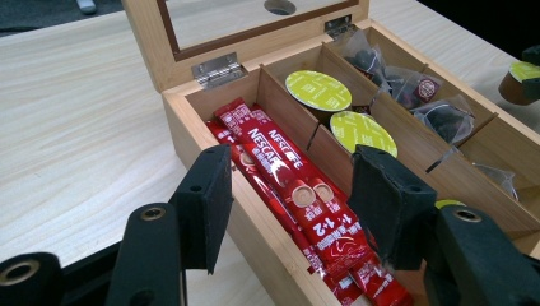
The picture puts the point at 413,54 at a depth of 26 cm.
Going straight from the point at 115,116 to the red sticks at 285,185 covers 19 cm.
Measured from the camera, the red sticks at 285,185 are 18 cm away.
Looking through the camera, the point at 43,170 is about 23 cm away.
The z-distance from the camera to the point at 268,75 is 22 cm.
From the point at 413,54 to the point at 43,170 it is 34 cm.
